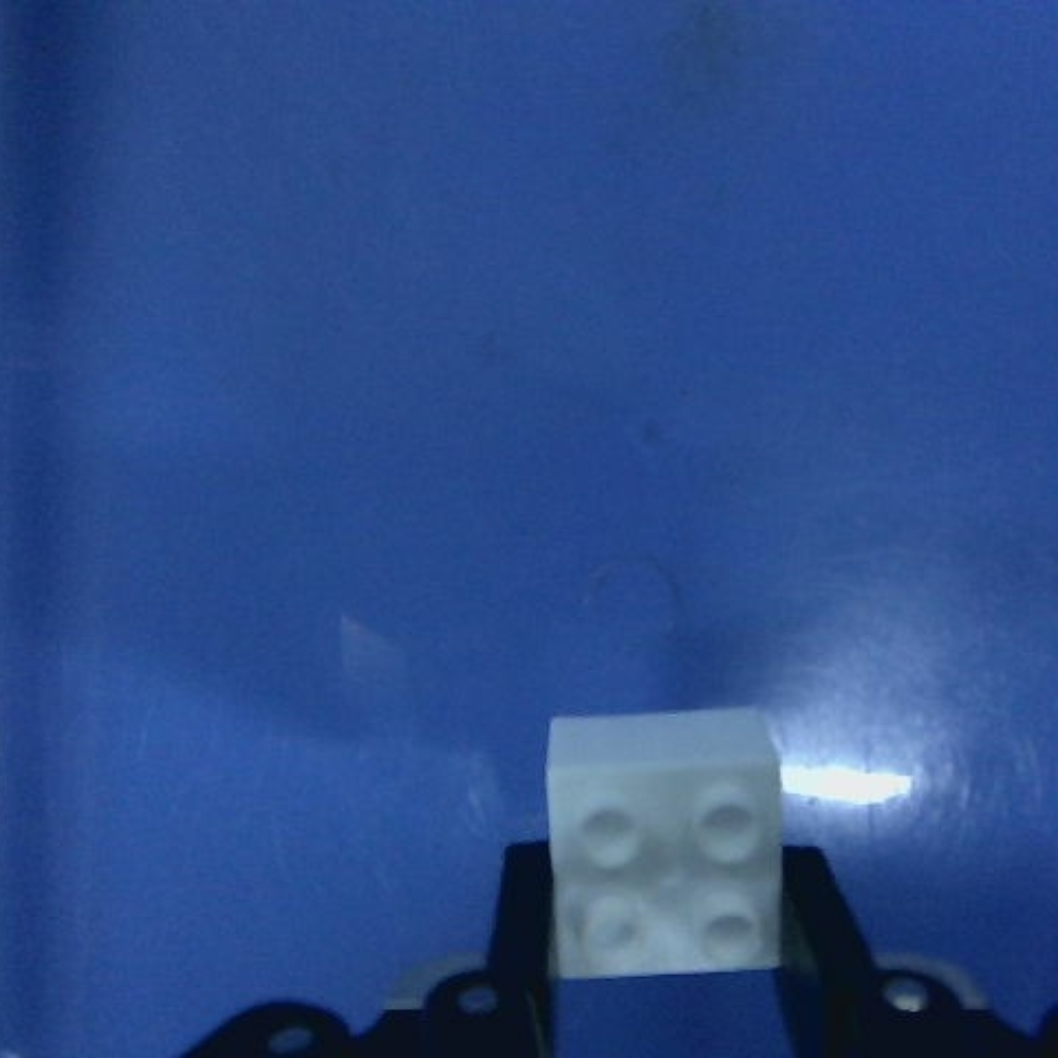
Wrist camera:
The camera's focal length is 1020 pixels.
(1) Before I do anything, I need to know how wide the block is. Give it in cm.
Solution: 3.0
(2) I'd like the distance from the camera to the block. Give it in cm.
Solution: 13.4
